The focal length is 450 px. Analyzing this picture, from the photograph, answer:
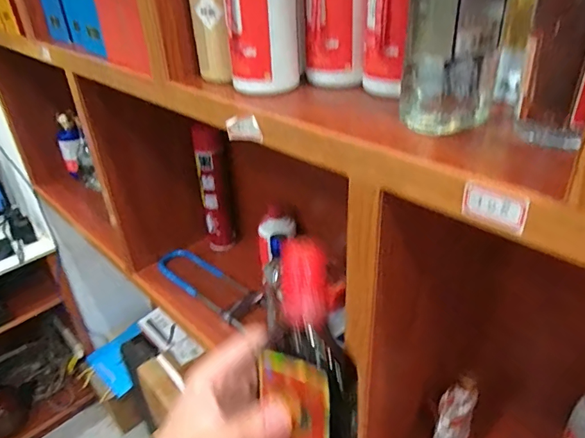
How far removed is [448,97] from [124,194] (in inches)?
32.62

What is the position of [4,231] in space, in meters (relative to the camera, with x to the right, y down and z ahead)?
(-1.037, 0.045, 1.626)

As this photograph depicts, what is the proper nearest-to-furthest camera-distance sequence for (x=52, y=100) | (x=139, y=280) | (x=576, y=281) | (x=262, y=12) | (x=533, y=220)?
(x=533, y=220)
(x=262, y=12)
(x=576, y=281)
(x=139, y=280)
(x=52, y=100)

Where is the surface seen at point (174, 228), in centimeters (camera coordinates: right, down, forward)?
(-28.3, 2.4, 108.6)

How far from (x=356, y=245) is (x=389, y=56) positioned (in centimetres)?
19.0

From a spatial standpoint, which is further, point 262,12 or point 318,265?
point 262,12

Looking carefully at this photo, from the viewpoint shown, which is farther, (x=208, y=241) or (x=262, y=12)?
(x=208, y=241)

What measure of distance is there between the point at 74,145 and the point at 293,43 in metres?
1.113

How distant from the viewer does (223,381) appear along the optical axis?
312 millimetres

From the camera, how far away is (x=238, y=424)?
0.900ft

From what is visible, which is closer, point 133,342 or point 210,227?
point 210,227

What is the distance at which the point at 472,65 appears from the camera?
14.11 inches

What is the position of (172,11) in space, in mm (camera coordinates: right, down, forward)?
(-141, -245, 533)

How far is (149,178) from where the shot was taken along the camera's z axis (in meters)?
1.028

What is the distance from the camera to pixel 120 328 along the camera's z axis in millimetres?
1838

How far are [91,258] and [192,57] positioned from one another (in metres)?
1.267

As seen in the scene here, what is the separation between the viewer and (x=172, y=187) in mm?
1052

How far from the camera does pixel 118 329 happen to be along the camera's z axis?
1834mm

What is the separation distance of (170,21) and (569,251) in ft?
1.572

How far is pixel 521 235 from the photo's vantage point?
11.73 inches

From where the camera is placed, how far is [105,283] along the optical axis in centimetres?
170.0

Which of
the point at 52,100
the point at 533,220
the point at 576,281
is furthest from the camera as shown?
the point at 52,100

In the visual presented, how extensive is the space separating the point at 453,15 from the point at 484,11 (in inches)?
1.00
